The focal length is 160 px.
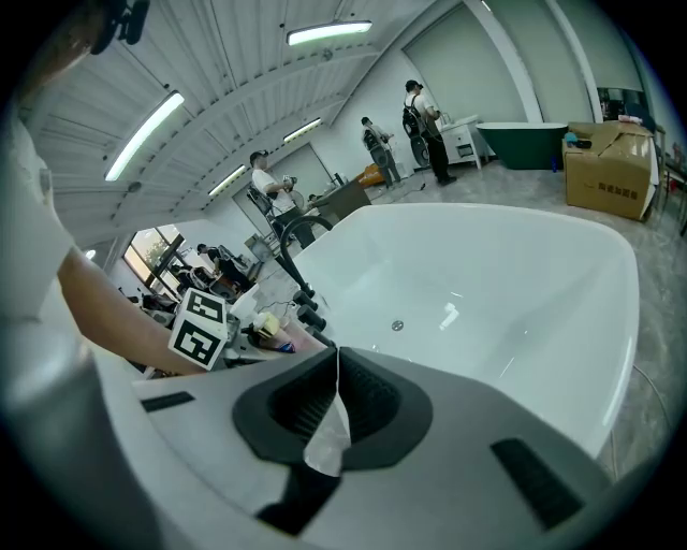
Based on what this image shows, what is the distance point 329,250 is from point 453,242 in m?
0.84

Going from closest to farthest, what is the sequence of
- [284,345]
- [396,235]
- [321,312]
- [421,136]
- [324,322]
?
[284,345] < [324,322] < [321,312] < [396,235] < [421,136]

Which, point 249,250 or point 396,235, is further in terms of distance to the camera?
point 249,250

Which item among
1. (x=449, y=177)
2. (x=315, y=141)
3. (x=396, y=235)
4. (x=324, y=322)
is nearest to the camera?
(x=324, y=322)

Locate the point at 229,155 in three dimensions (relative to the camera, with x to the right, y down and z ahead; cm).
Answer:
(-269.2, -274.7, 288.0)

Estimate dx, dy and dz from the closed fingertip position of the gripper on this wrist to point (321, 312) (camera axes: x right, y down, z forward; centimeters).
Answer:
(-6.5, 8.7, 43.3)

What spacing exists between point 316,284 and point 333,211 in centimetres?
101.2

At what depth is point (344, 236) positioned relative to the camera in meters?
1.24

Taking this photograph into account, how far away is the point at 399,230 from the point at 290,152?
4756mm

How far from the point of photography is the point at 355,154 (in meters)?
4.32

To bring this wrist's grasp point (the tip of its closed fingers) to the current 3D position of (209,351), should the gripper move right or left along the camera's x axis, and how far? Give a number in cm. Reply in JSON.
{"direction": "left", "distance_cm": 16.2}

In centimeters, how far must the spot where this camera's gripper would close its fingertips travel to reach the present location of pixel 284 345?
16.7

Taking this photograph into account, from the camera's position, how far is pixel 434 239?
2.402ft

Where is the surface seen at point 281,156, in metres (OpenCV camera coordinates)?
(-1.752, -3.300, 3.930)

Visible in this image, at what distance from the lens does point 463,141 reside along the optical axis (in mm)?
1733

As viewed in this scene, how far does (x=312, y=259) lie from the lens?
47.52 inches

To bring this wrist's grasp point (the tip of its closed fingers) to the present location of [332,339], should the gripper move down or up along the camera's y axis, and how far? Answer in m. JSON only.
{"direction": "down", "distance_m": 0.135}

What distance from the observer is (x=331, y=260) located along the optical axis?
124.8 centimetres

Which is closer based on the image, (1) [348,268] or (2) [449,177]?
(1) [348,268]

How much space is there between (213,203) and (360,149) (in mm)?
4618

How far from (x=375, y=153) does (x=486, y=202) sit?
8.117ft

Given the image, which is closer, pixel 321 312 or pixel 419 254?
pixel 321 312

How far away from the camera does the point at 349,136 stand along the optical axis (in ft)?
13.20

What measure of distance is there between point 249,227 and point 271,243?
0.81 meters

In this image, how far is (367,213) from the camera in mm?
1165

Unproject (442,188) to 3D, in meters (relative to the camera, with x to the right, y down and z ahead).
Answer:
(1.498, -1.235, 2.046)

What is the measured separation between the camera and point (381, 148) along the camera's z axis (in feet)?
9.07
